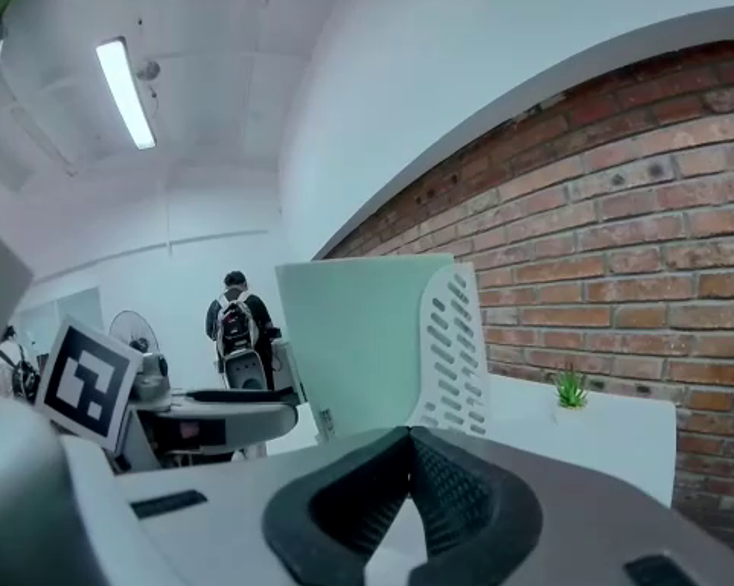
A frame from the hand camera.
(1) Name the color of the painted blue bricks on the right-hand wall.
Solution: The bricks are reddish-brown, not blue.
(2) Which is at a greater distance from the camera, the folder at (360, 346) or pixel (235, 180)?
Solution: pixel (235, 180)
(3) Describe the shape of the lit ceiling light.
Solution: It is a long, narrow rectangle.
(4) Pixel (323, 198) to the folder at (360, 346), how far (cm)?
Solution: 136.2
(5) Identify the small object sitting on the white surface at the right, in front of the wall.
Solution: It is a small green plant with spiky leaves.
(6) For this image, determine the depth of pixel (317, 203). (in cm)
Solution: 153.8
